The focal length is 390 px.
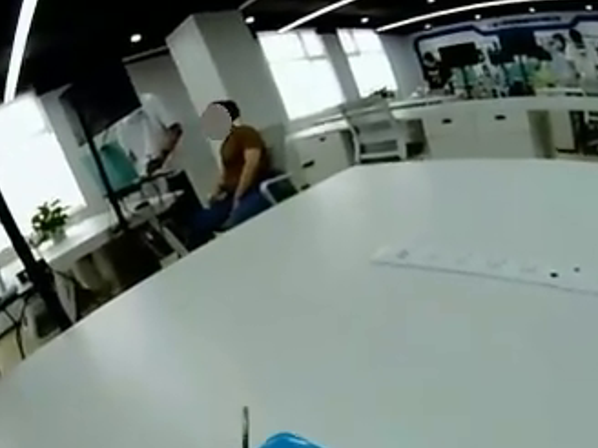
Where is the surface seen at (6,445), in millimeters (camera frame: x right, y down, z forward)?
(-334, 236, 290)

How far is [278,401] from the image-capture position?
0.283 metres

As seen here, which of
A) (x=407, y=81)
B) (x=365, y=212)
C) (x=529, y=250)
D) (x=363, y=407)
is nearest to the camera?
(x=363, y=407)

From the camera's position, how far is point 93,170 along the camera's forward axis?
1.714 m

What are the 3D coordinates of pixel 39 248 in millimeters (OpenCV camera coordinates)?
(-1976, 90, 2487)

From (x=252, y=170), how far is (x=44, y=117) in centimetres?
292.3

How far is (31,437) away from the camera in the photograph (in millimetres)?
298

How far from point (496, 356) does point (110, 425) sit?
1.162 feet

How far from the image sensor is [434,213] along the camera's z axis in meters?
0.597

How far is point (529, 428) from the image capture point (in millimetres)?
189

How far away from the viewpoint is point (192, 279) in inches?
24.56

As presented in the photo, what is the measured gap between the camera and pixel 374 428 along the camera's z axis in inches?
9.07

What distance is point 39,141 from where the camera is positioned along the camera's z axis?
340.4cm

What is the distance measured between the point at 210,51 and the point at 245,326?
3700 millimetres

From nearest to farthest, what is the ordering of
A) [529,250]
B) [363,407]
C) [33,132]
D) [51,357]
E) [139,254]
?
[363,407] → [529,250] → [51,357] → [139,254] → [33,132]

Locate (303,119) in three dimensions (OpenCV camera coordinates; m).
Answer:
(0.086, -1.348, 4.813)

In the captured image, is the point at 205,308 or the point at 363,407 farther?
the point at 205,308

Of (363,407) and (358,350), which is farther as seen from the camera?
(358,350)

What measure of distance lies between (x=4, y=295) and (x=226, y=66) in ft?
11.643

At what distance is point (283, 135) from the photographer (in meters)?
2.341

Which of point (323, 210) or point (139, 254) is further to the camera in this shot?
point (139, 254)

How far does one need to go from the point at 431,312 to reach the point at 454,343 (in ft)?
0.180

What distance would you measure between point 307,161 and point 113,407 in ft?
10.175
